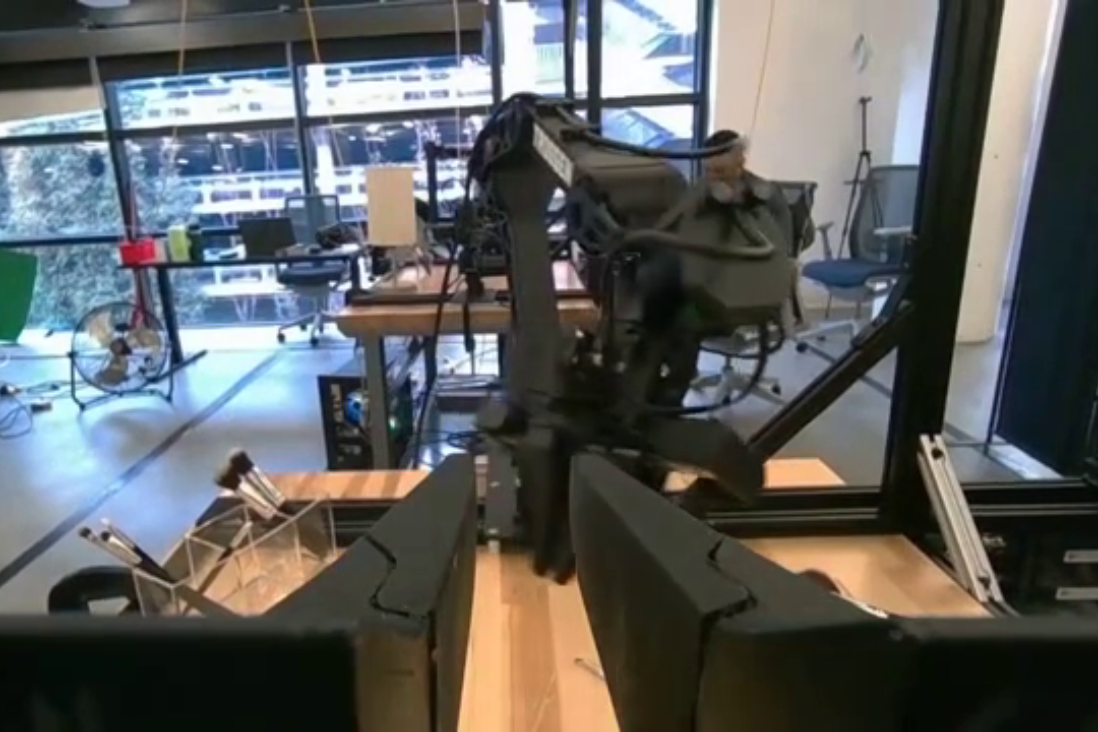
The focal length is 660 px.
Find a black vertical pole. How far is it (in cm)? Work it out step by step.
Pixel: (942, 281)
Edges: (912, 262), (964, 269)
Size in the image = sqrt((964 - 912)^2 + (269 - 262)^2) = 52 px
True size ≈ 4.5 cm
Depth = focal length * true size / size in the image = 660 * 4.5 / 52 = 57.1 cm
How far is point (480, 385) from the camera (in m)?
3.111
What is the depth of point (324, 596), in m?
0.061
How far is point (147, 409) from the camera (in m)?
3.785
